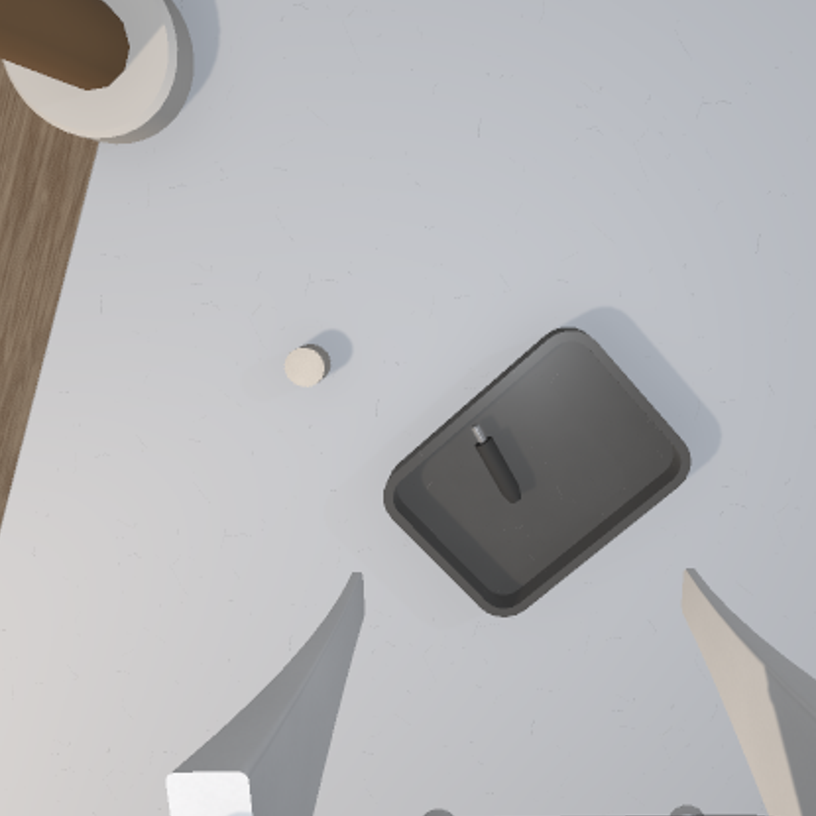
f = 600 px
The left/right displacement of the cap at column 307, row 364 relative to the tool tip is 4.3 inches left.
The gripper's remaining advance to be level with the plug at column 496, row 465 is 6.9 inches.
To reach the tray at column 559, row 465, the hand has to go right.
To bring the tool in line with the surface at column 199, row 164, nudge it left.
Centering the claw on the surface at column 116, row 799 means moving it 10.3 inches left and 10.9 inches down.
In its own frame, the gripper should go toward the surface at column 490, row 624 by 0.3 inches left and 5.7 inches down.
